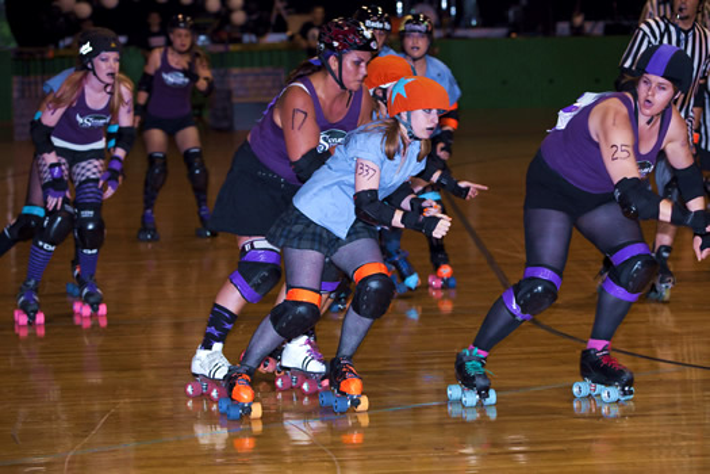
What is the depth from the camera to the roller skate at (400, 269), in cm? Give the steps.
Opposite edges: (395, 251), (411, 291)
Physical size across the view ≈ 22.5 cm
Size in pixels = √((411 − 395)² + (291 − 251)²) = 43 px
Focal length ≈ 1910 px
Depth = focal length × physical size / size in pixels = 1910 × 22.5 / 43 = 999.4 cm
